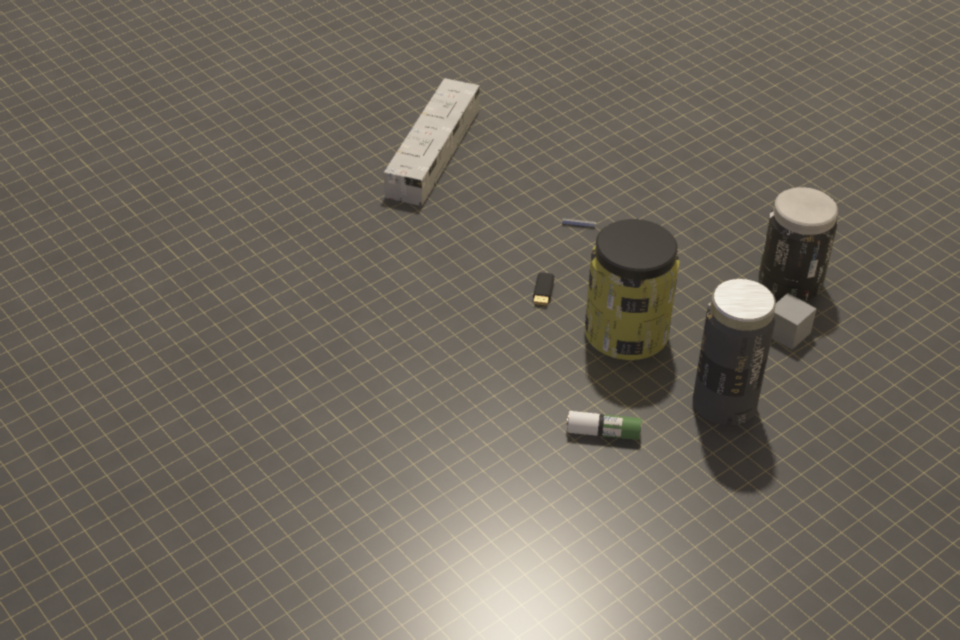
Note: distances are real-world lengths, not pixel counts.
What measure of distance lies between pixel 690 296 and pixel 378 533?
17.98 inches

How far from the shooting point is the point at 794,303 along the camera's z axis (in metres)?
1.505

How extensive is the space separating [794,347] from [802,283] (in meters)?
0.074

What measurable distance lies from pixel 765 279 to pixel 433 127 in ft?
1.431

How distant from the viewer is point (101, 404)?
1.431 meters

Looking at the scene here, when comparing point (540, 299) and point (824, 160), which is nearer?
point (540, 299)

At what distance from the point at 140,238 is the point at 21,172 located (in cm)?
19.8

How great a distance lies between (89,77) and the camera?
1853 millimetres

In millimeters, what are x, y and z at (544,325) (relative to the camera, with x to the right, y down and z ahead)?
(68, 6, 1526)

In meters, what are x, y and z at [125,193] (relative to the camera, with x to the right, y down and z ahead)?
(-0.408, -0.146, 1.679)

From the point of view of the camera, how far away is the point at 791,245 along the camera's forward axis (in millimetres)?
1504

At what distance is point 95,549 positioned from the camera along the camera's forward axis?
1299 millimetres

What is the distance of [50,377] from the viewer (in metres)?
1.457

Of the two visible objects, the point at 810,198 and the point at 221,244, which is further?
the point at 221,244

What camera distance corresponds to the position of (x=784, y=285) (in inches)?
60.64

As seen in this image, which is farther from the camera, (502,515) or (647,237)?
(647,237)

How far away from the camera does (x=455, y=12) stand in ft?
6.511
